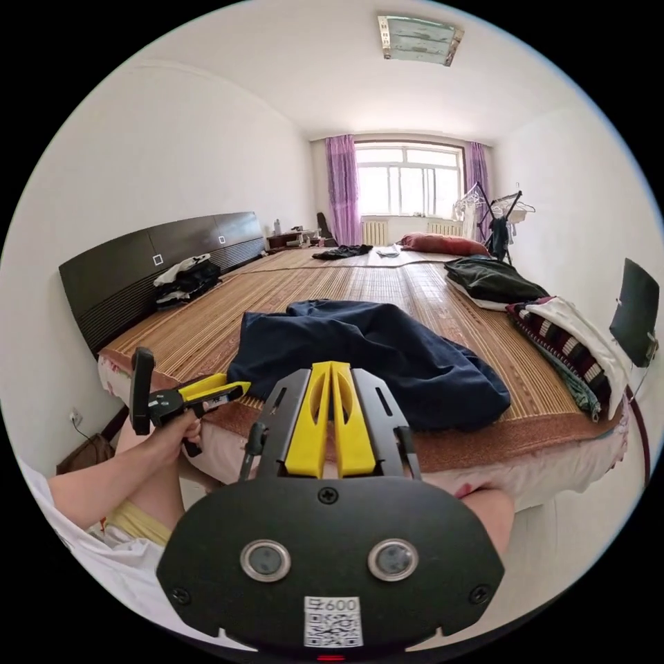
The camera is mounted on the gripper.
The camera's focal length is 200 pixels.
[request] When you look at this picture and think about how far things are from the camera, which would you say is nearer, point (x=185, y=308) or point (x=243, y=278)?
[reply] Should be point (x=185, y=308).
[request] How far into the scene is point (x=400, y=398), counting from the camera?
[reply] Roughly 0.378 m from the viewpoint.
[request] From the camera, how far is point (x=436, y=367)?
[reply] About 0.395 m.
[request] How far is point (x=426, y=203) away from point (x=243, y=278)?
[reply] About 5.115 m apart.
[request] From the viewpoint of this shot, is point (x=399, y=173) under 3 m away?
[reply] no
